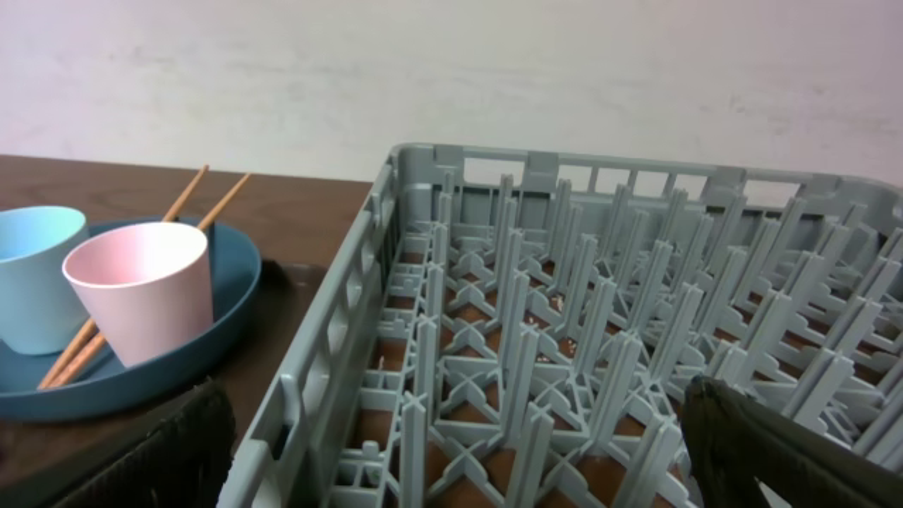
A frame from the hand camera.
Measured from the gripper's fingertips, the closer of the pale pink cup at 136,270 and the light blue cup at 43,230 is the pale pink cup.
To line up with the dark blue plate at 110,387, the gripper should sidestep left.
Sliding the light blue cup at 43,230 over to the dark blue plate at 110,387 would move it in the image in this vertical direction: down.
